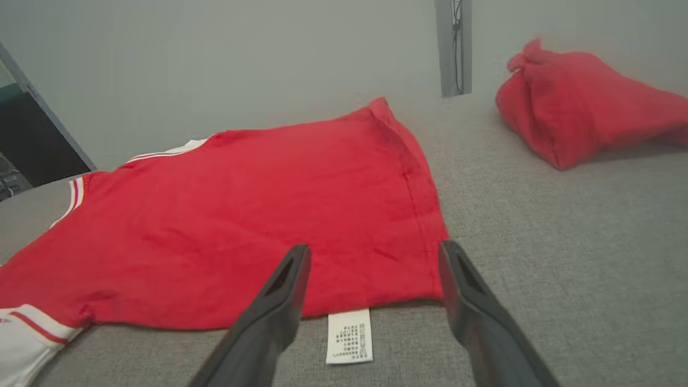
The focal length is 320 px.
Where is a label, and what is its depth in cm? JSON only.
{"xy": [349, 335], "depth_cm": 17.9}
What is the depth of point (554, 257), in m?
0.190
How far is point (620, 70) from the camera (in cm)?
65.9
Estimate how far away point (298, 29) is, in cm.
64.3
